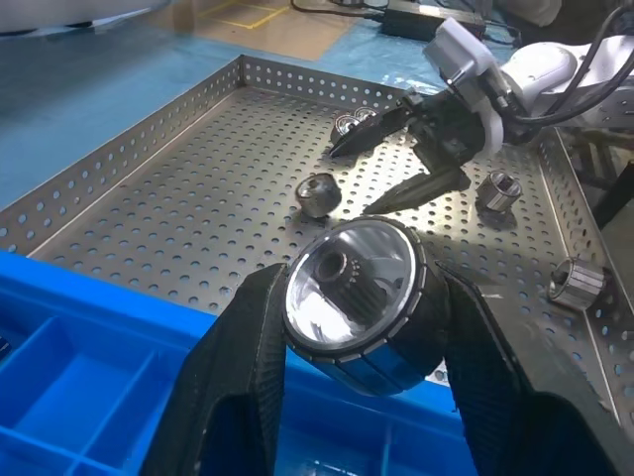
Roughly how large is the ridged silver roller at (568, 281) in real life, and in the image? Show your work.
Physical size ≈ 3.8 cm
Edges: (551, 275), (600, 292)
Size in the image = √((600 − 551)² + (292 − 275)²) = 52 px
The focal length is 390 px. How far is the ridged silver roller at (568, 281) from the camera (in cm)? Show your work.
Depth = focal length × physical size / size in the image = 390 × 3.8 / 52 = 28.5 cm
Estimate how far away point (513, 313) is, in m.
0.072
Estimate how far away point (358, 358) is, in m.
0.081
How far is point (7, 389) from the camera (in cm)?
16.9
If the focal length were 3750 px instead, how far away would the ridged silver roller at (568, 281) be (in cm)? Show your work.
Depth = focal length × physical size / size in the image = 3750 × 3.8 / 52 = 274.0 cm
